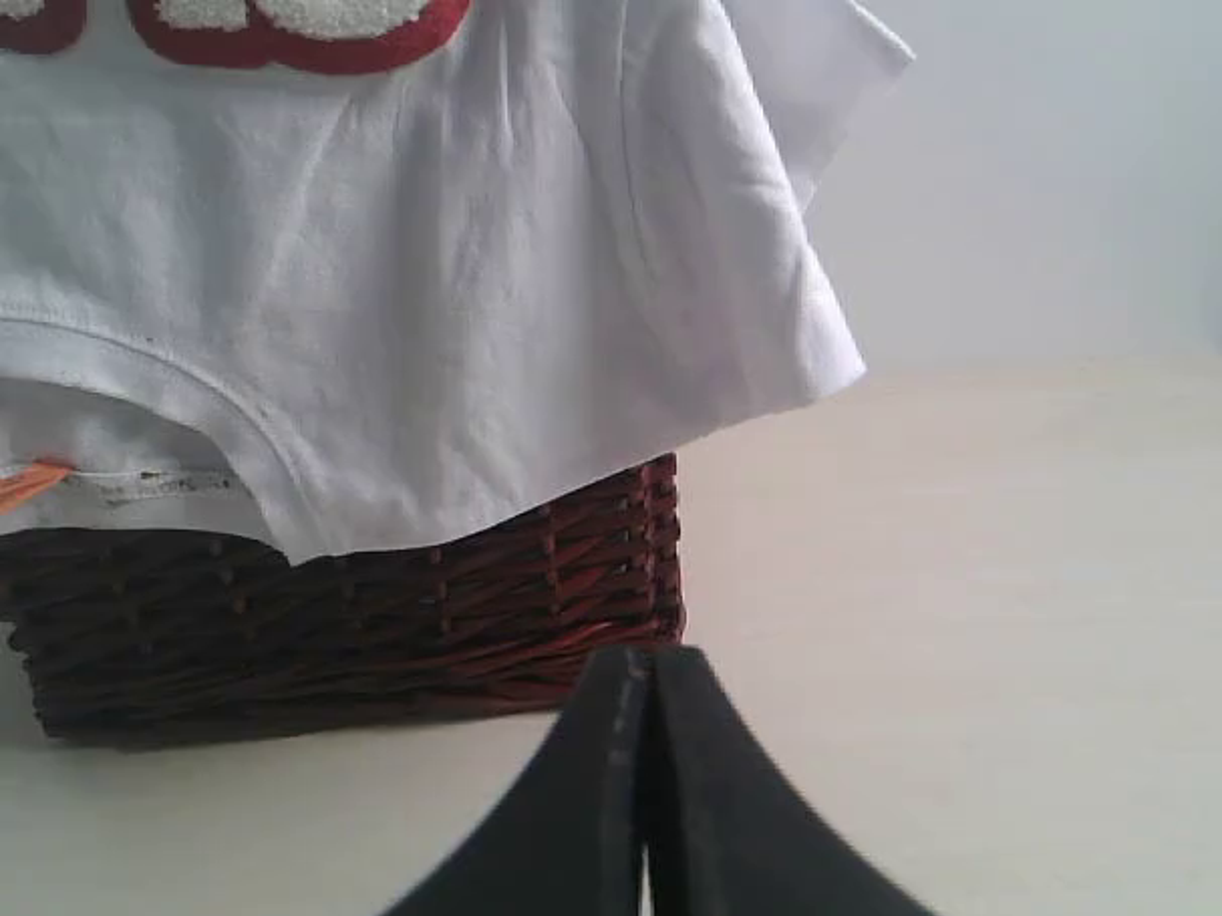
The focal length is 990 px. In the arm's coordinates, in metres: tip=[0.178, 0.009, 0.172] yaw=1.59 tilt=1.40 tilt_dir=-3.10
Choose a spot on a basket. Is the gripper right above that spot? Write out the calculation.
Basket: at (345, 615)
Where the gripper would land: below the picture
Error right in the picture ≈ -0.135 m
Error up in the picture ≈ 0.227 m
Picture right, in the arm's axes = (cos(yaw), sin(yaw)) = (cos(1.59), sin(1.59)) = (-0.019, 1.000)
Picture up, in the arm's axes = (-sin(yaw), cos(yaw)) = (-1.000, -0.019)
Move = error right × picture right + error up × picture up = -0.135 × (-0.019, 1.000) + 0.227 × (-1.000, -0.019) = (-0.224, -0.139) m
New position = tip + move = (0.178, 0.009) + (-0.224, -0.139) = (-0.046, -0.130) m
Length of the move = √((-0.224)² + (-0.139)²) = 0.264 m
Lined up (within 0.02 m)? 0.264 ≥ 0.02, so no
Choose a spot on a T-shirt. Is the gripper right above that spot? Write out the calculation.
T-shirt: at (445, 264)
Where the gripper would land: below the picture
Error right in the picture ≈ -0.066 m
Error up in the picture ≈ 0.222 m
Picture right, in the arm's axes = (cos(yaw), sin(yaw)) = (cos(1.59), sin(1.59)) = (-0.019, 1.000)
Picture up, in the arm's axes = (-sin(yaw), cos(yaw)) = (-1.000, -0.019)
Move = error right × picture right + error up × picture up = -0.066 × (-0.019, 1.000) + 0.222 × (-1.000, -0.019) = (-0.221, -0.070) m
New position = tip + move = (0.178, 0.009) + (-0.221, -0.070) = (-0.043, -0.061) m
Length of the move = √((-0.221)² + (-0.070)²) = 0.232 m
Lined up (within 0.02 m)? 0.232 ≥ 0.02, so no
